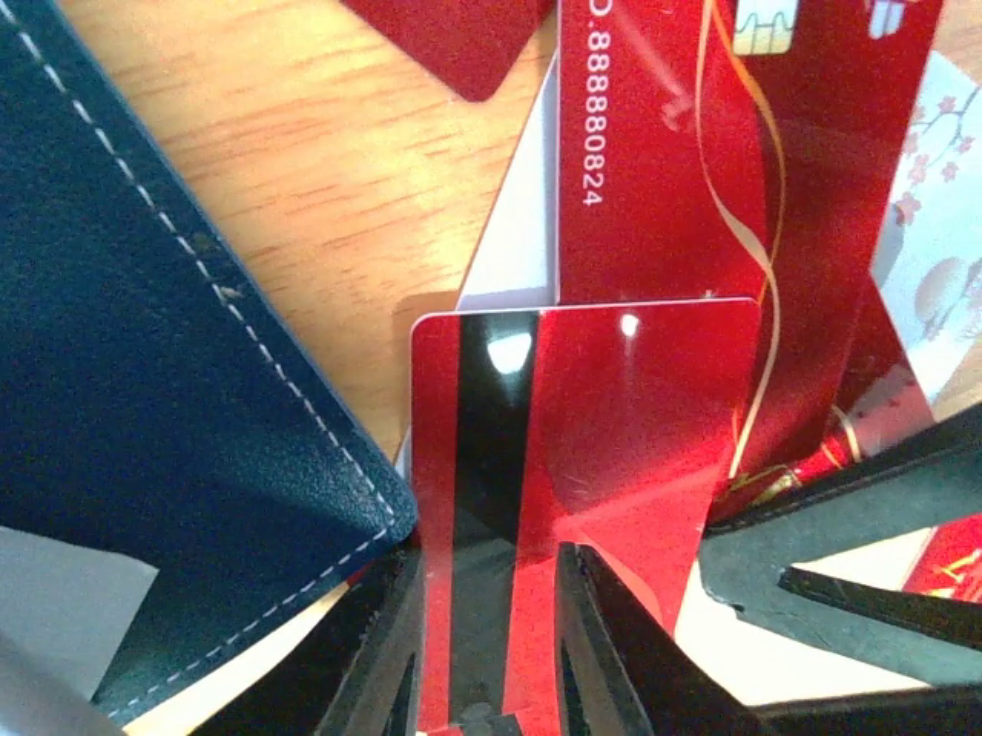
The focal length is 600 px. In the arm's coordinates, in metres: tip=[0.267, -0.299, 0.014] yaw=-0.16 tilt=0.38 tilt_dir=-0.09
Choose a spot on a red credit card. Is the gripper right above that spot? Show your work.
Red credit card: pixel (571, 425)
Where the gripper would land: (481, 559)
Error right in the picture ~ 0.015 m
Error up in the picture ~ 0.023 m
Picture right, in the arm's axes = (cos(yaw), sin(yaw)) = (cos(-0.16), sin(-0.16)) = (0.987, -0.159)
Picture up, in the arm's axes = (-sin(yaw), cos(yaw)) = (0.159, 0.987)
Move = error right * picture right + error up * picture up = 0.015 * (0.987, -0.159) + 0.023 * (0.159, 0.987) = (0.018, 0.020) m
New position = tip + move = (0.267, -0.299) + (0.018, 0.020) = (0.285, -0.279) m
Length of the move = sqrt(0.018**2 + 0.020**2) = 0.027 m
Lined up (within 0.02 m)? 0.027 >= 0.02, so no
